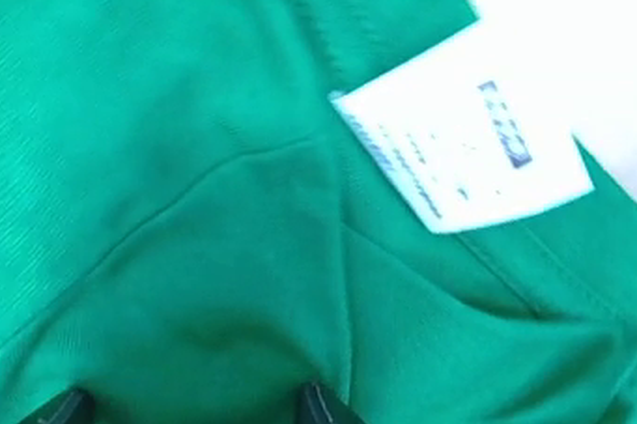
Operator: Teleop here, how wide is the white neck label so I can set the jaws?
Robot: My estimate is 2.8 centimetres.
